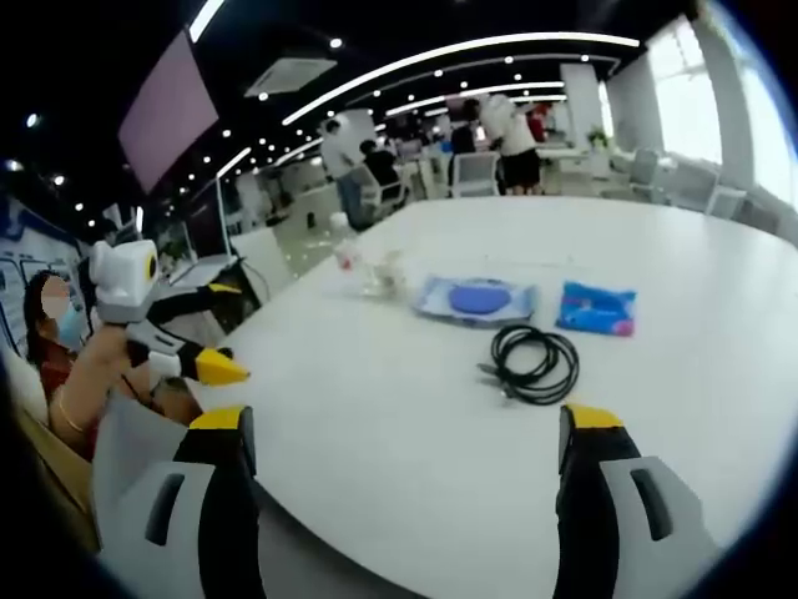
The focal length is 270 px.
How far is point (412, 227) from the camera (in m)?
0.89
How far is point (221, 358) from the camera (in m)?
0.18
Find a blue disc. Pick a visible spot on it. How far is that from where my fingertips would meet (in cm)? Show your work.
Where the fingertips would meet: at (426, 402), depth: about 12.8 cm
Blue disc: at (471, 300), depth: about 43.6 cm
Ahead = object depth - fingertip depth = 43.6 - 12.8 = 30.8 cm
Right of the fingertips: about 10.2 cm
Down from the fingertips: about -4.6 cm
Straight-line distance = sqrt(ahead^2 + right^2 + down^2) = sqrt(30.8^2 + 10.2^2 + (-4.6)^2) = 32.8 cm
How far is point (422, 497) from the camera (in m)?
0.20
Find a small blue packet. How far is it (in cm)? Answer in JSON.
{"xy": [589, 308], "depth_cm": 32.9}
